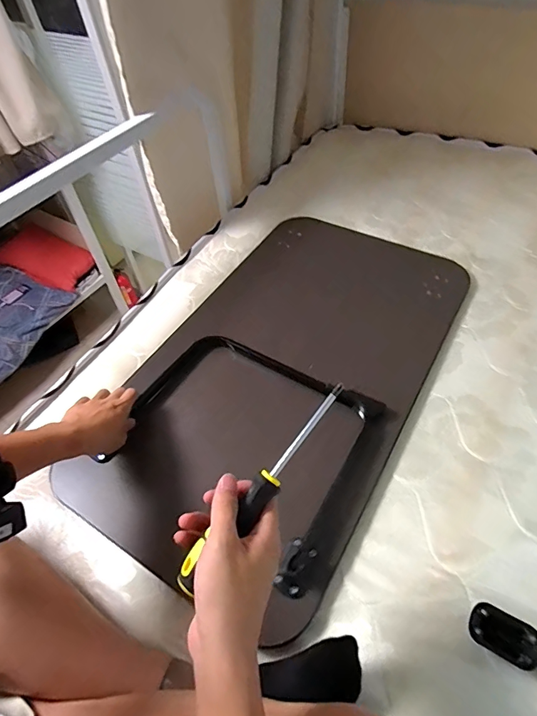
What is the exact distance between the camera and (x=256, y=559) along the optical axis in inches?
11.43

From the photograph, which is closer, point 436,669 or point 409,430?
point 436,669

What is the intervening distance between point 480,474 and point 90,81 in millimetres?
2099

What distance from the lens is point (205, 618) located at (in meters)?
0.268

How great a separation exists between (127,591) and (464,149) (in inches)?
45.90

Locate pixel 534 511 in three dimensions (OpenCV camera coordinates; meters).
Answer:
(0.318, 0.184, 0.492)

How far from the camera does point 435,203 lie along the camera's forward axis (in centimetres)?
88.6

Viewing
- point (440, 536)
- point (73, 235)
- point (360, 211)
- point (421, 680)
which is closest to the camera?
point (421, 680)

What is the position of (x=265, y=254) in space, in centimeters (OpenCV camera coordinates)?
(-0.7, -20.4, 81.2)

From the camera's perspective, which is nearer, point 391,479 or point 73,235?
point 391,479

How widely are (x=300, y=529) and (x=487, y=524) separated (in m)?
0.223

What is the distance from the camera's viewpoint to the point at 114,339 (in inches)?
28.14

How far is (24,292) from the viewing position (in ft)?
7.627

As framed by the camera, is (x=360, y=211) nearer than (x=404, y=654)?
No

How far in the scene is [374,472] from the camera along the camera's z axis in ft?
1.752

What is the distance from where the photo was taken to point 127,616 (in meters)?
0.461

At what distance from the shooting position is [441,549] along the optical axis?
1.572 feet

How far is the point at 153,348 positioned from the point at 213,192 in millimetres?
382

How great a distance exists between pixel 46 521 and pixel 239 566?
0.363 metres

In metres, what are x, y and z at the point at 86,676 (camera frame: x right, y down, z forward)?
(-0.171, 0.298, 0.386)

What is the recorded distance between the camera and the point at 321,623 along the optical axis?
441mm

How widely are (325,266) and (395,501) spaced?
43.2cm

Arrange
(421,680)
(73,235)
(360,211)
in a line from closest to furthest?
(421,680), (360,211), (73,235)
